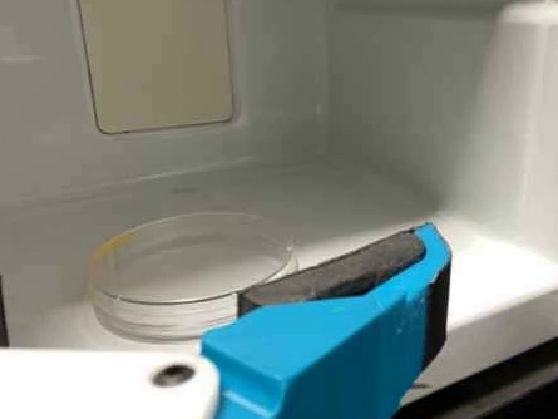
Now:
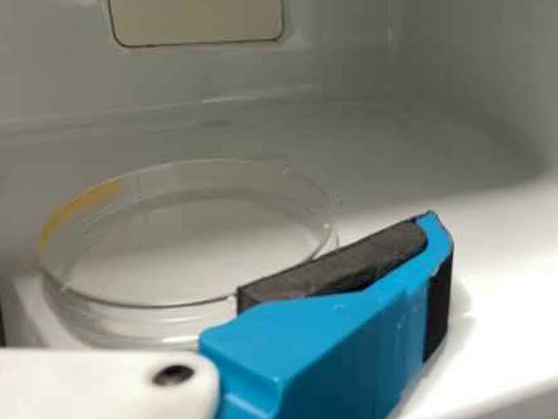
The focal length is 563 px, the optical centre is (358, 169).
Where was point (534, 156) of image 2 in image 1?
[431, 194]
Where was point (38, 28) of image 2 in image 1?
[36, 123]
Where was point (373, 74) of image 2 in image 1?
[307, 141]
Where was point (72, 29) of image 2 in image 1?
[64, 122]
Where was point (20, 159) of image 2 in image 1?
[31, 228]
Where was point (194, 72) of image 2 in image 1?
[164, 149]
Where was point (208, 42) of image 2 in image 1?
[174, 125]
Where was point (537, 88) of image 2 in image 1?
[428, 146]
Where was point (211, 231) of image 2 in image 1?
[202, 263]
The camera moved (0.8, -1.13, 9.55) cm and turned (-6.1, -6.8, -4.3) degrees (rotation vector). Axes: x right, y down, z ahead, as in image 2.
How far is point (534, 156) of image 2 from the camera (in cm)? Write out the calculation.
In image 1: (431, 194)
Lens distortion: small
Without the rotation = (431, 194) rotated by (6.1, 6.8, 4.3) degrees = (501, 142)
Parallax in x = 501 − 534 = -33 px
Pixels from centre = 501 − 358 = 143 px
Depth = (focal length × move right − pixels from centre × move ahead) / parallax = (563 × 0.8 − 143 × 9.55) / (-33) = (450.4 − 1365.65) / (-33) = -915.25 / (-33) = 27.7 cm
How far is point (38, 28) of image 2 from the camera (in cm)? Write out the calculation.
In image 1: (36, 123)
Lens distortion: small
Without the rotation = (36, 123) rotated by (6.1, 6.8, 4.3) degrees = (121, 46)
Parallax in x = 121 − 38 = 83 px
Pixels from centre = 121 − 358 = -237 px
Depth = (focal length × move right − pixels from centre × move ahead) / parallax = (563 × 0.8 − (-237) × 9.55) / 83 = (450.4 − (-2263.35)) / 83 = 2713.75 / 83 = 32.7 cm
